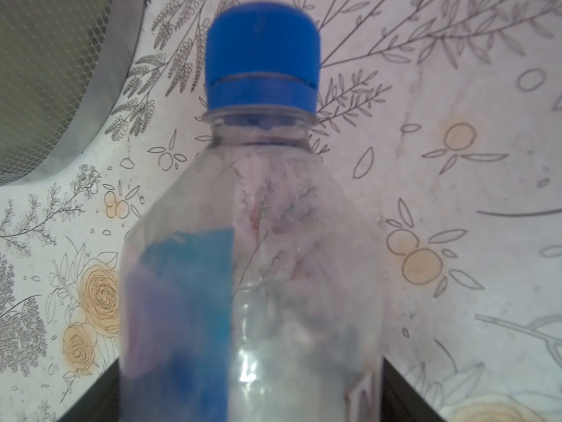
How far does the spot at [210, 4] lie from the point of view of this shot? Use inches. Roughly is fine. Just the number.
=> 4
Of the spot at [341, 177] and the spot at [118, 318], which sits deeper in the scene?
=> spot at [118, 318]
Find the real distance, not the image one, between the spot at [497, 47] and the spot at [84, 240]. Use inches. Roughly is fine. Just the number.
=> 8
What is the depth value of the spot at [84, 240]? Use inches. Roughly is fine. Just the number.
=> 5
Estimate the camera's range to the spot at [497, 47]. Use inches. Roughly is fine. Just the number.
=> 3
